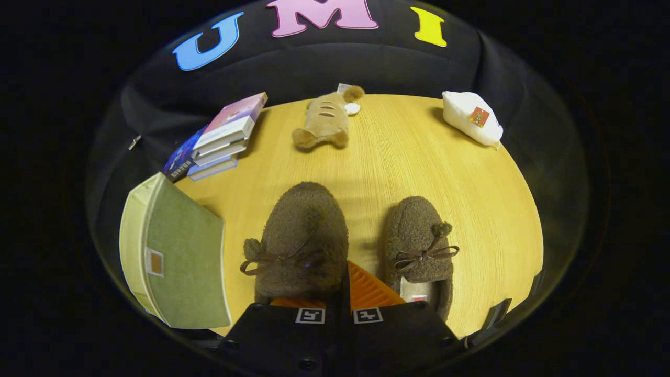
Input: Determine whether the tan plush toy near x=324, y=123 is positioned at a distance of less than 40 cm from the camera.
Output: Yep.
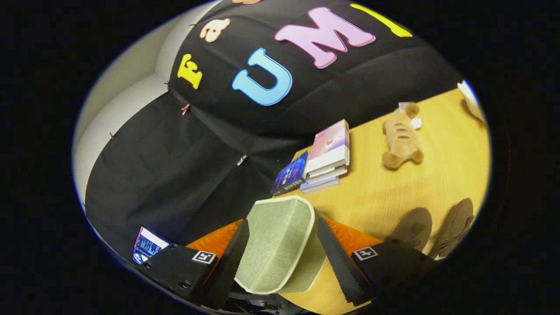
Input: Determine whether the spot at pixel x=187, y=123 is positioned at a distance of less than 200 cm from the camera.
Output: Yep.
